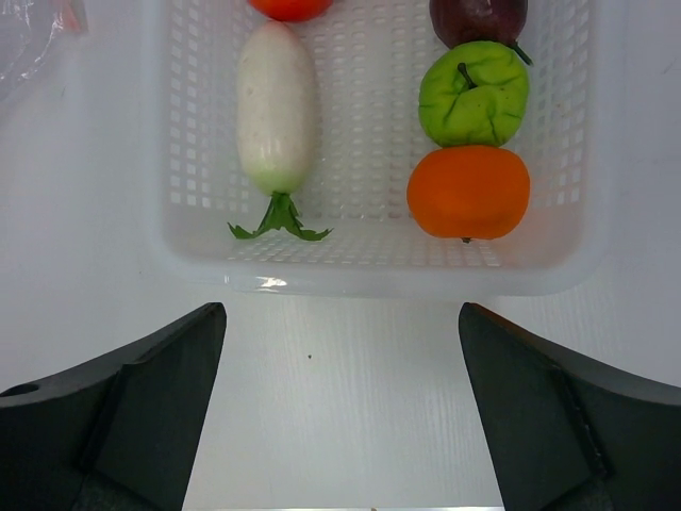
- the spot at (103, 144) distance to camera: 38 cm
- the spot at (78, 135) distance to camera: 38 cm
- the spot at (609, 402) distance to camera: 7 cm
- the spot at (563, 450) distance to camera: 8 cm
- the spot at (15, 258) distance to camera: 40 cm
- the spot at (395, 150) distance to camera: 32 cm
